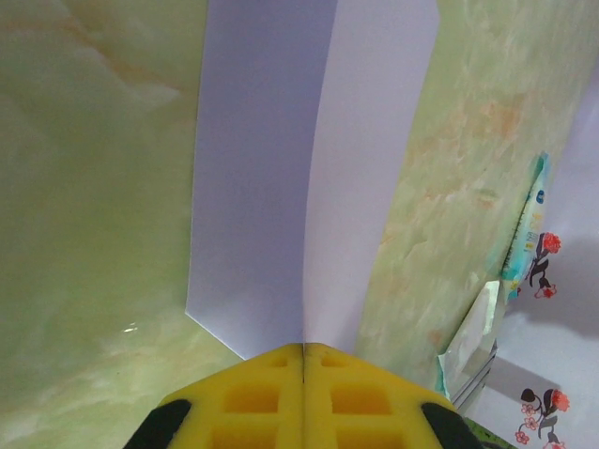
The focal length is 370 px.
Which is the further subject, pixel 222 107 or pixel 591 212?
pixel 591 212

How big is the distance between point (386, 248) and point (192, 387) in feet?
0.443

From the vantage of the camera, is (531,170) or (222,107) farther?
(531,170)

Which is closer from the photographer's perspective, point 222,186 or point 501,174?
point 222,186

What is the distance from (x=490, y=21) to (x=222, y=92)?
18.2cm

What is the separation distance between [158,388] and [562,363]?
0.664 metres

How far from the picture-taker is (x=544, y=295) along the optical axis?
0.576m

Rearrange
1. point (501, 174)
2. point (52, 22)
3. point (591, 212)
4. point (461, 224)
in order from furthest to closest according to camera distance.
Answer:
point (591, 212)
point (501, 174)
point (461, 224)
point (52, 22)

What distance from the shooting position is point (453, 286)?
300 millimetres

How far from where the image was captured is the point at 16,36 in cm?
6.0

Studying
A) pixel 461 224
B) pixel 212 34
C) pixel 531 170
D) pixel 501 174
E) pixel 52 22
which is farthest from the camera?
pixel 531 170

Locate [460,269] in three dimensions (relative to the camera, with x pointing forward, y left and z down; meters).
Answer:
(0.301, -0.132, 0.037)

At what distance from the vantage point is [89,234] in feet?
0.255

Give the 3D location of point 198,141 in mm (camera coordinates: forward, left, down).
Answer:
(90, 25, -20)

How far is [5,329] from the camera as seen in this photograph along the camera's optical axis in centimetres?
7.1

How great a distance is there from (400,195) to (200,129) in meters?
0.117

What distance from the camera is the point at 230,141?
0.094 meters

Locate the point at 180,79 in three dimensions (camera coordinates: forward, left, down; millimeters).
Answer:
(82, 27, -33)

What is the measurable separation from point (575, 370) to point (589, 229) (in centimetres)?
21.5

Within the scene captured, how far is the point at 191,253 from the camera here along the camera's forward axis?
0.099 metres

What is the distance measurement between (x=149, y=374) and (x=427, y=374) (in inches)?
11.42

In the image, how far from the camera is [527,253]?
424 millimetres

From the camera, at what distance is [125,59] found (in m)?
0.073
